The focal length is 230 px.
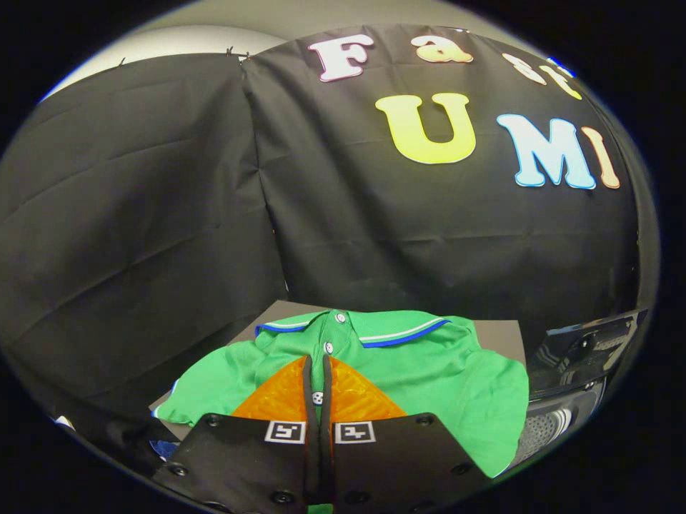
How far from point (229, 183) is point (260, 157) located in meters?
0.18

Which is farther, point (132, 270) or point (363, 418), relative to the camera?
point (132, 270)

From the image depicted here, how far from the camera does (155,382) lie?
0.48m

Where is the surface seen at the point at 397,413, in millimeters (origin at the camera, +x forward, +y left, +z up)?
(73, -24, -72)

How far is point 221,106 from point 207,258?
2.163 ft

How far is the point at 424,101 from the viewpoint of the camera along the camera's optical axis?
0.61 metres

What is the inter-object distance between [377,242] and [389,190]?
21.8 cm

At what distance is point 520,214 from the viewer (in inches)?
24.23

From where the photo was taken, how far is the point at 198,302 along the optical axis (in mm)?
640

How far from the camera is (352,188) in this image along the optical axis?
31.36 inches

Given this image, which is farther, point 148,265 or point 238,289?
point 238,289

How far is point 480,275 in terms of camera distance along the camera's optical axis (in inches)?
29.40

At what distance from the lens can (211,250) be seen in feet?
2.20

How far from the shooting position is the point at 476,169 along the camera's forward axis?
64.1 centimetres

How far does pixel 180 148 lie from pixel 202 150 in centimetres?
8.3

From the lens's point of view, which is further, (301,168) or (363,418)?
(301,168)

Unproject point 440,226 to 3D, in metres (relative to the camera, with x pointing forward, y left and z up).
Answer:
(0.756, -0.338, 0.122)
